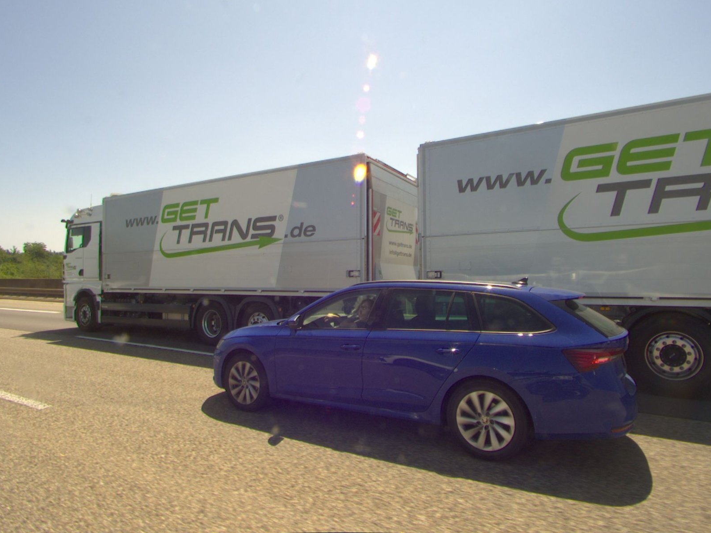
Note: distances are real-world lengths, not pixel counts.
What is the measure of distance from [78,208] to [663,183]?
13611 millimetres

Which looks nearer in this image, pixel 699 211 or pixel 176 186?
pixel 699 211

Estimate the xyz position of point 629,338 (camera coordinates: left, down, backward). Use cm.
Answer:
(-218, 55, -356)

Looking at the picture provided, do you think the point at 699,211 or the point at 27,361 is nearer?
the point at 699,211

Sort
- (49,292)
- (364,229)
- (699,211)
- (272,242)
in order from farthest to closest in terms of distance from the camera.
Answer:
1. (49,292)
2. (272,242)
3. (364,229)
4. (699,211)

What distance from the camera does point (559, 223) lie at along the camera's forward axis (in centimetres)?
625

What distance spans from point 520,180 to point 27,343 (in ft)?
35.3

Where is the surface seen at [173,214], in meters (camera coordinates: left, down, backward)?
(4.41, -1.21, -10.41)

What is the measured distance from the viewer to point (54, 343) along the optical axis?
9794 millimetres

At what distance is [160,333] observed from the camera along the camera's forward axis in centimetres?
1169

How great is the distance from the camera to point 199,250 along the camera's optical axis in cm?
990

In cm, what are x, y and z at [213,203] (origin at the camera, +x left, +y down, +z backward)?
(323, -137, -980)

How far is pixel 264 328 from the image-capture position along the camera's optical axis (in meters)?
4.90

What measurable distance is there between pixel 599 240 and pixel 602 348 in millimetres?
3111

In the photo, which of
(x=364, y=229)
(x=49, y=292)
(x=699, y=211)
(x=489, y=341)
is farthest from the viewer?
(x=49, y=292)

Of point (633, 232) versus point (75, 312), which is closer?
point (633, 232)

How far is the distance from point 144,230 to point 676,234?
35.2ft

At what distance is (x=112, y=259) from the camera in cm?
1156

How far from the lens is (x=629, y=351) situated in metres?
3.55

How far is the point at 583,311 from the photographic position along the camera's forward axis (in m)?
3.74

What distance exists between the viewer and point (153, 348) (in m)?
9.17

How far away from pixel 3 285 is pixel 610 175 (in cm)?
4357

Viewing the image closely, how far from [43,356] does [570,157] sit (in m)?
9.71
